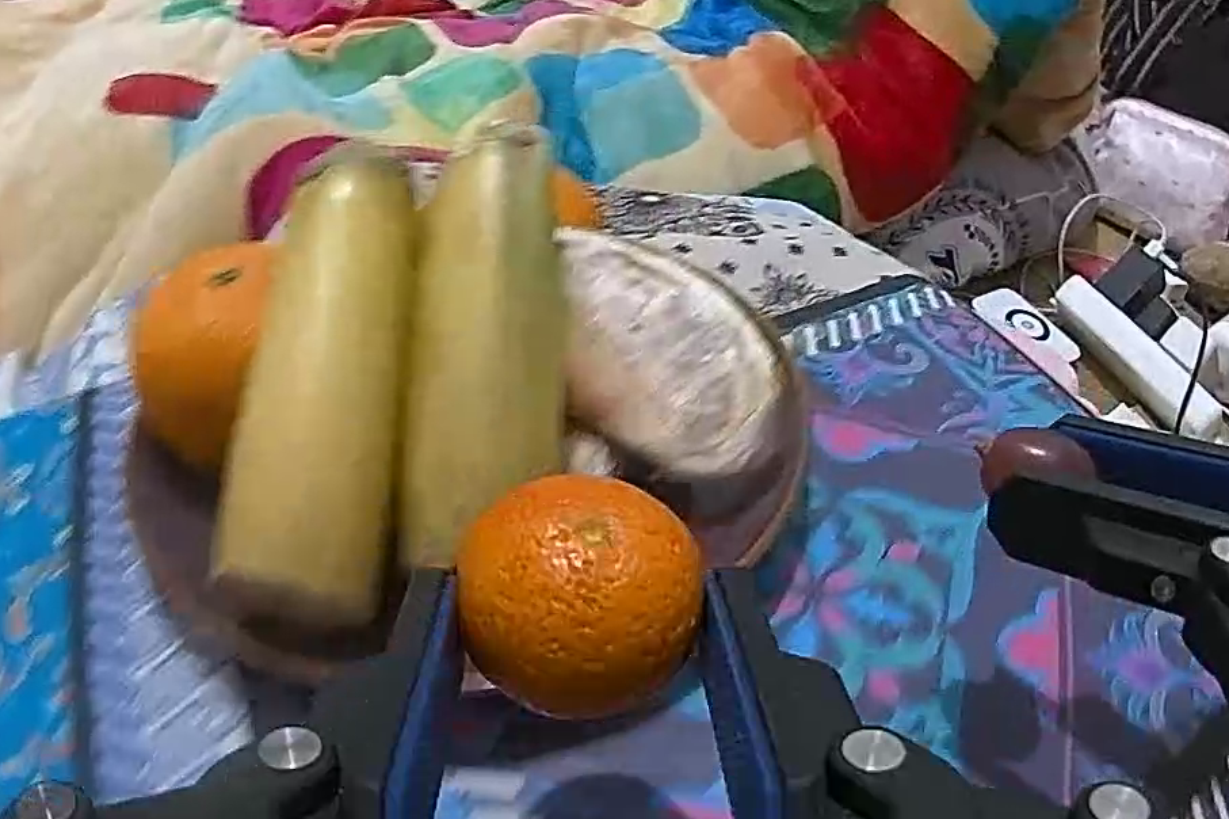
What would you say the width of the small orange @ 579,581 is, in cm?
3.3 cm.
Which object lies further away from the lens, the small orange @ 579,581 or the brown plate?
The brown plate.
